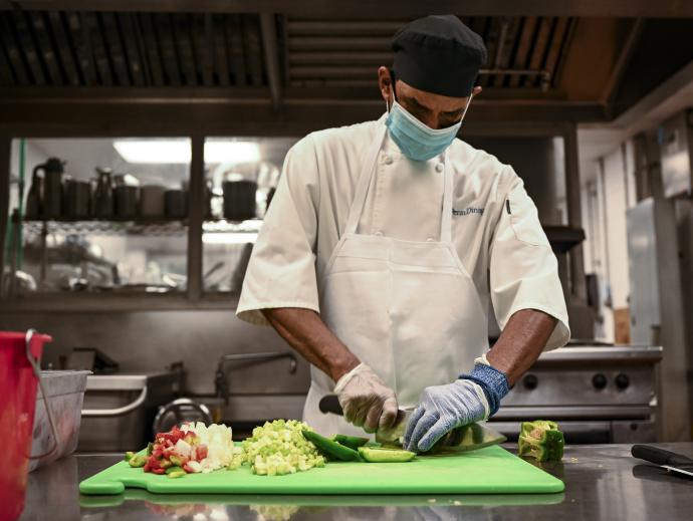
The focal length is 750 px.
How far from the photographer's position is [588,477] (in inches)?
45.8

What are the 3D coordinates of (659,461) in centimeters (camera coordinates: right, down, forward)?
(51, 33, 123)

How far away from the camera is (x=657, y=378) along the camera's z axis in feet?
13.6

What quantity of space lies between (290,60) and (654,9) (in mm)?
1839

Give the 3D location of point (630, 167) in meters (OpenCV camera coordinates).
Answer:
(1.96, -0.65, 5.17)

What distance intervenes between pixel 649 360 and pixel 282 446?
223cm

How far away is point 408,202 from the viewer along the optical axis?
173 centimetres

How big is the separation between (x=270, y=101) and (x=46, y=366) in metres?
1.65

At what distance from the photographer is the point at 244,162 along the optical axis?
3609 mm

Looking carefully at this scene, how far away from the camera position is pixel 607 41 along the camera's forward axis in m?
3.58

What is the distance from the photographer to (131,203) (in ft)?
11.7

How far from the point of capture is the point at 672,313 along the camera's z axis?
4.27 meters

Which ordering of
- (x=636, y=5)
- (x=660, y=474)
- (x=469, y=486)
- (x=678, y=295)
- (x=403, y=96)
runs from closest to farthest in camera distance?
1. (x=469, y=486)
2. (x=660, y=474)
3. (x=403, y=96)
4. (x=636, y=5)
5. (x=678, y=295)

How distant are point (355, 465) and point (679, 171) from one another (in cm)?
365

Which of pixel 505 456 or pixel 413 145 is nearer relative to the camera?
pixel 505 456

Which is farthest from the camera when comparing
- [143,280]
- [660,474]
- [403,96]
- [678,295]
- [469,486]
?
[678,295]

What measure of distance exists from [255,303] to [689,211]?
11.2 feet

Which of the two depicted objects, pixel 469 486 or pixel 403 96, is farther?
pixel 403 96

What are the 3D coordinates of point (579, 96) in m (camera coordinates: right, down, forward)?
(1.17, -0.82, 3.75)

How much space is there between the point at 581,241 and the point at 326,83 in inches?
55.8

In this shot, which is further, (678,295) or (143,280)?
(678,295)

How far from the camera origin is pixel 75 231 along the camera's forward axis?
3.58 metres

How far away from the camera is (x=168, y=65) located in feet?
11.8
